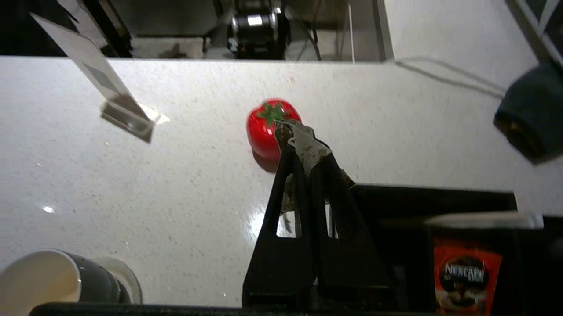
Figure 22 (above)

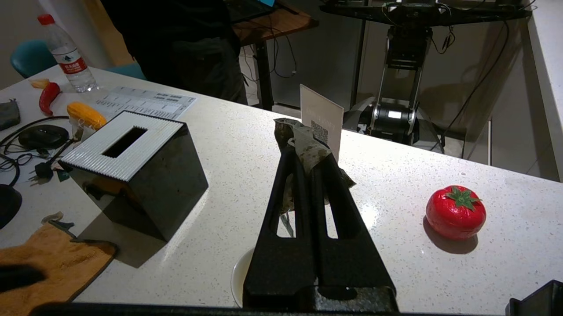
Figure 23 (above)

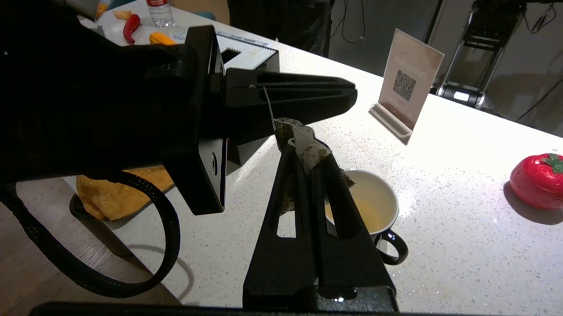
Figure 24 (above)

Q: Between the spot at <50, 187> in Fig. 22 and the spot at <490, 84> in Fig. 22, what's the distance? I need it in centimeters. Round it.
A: 68
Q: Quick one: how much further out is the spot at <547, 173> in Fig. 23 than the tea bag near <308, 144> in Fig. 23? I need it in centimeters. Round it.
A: 52
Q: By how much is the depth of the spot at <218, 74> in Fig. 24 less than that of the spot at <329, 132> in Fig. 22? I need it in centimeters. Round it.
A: 26
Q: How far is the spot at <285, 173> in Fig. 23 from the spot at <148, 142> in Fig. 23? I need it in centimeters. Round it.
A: 37
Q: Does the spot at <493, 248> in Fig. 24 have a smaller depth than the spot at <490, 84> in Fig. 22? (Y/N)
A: Y
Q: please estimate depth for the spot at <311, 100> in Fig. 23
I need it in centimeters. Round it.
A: 49
